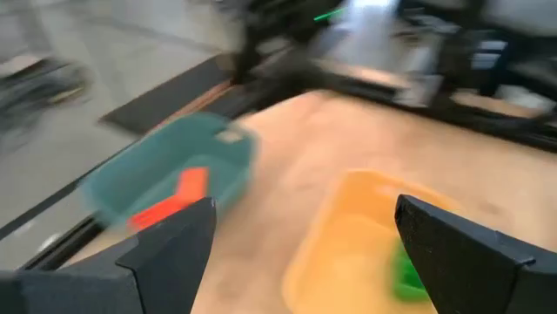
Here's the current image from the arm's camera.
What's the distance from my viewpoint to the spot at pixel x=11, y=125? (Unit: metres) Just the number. 1.9
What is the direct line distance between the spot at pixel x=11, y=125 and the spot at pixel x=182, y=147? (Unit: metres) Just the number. 2.2
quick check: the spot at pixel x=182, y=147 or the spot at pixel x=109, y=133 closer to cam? spot at pixel x=182, y=147
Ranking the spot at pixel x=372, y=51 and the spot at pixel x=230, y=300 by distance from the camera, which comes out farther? spot at pixel x=372, y=51
